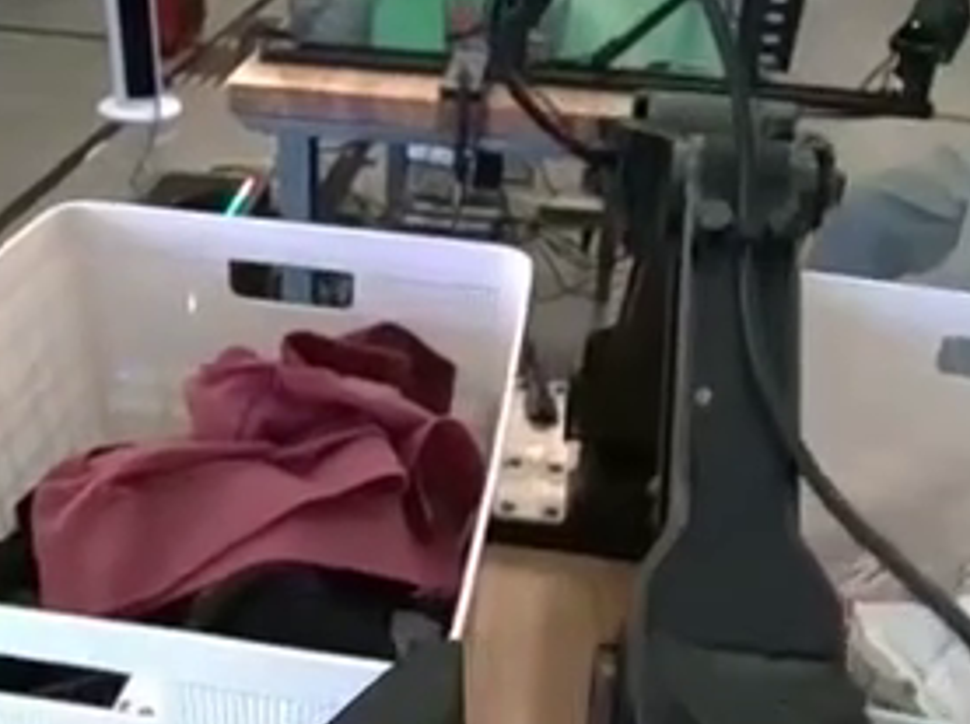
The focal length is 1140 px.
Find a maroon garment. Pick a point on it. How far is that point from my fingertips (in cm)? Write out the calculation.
Where the fingertips would meet: at (564, 697), depth ≈ 11.0 cm
Maroon garment: at (323, 473), depth ≈ 56.1 cm
Ahead = object depth - fingertip depth = 56.1 - 11.0 = 45.1 cm
Right of the fingertips ≈ -7.7 cm
Down from the fingertips ≈ -3.2 cm
Total distance = sqrt(ahead^2 + right^2 + down^2) = sqrt(45.1^2 + (-7.7)^2 + (-3.2)^2) = 45.9 cm
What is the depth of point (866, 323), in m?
0.65
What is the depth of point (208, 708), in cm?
41.5
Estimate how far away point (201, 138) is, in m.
3.76
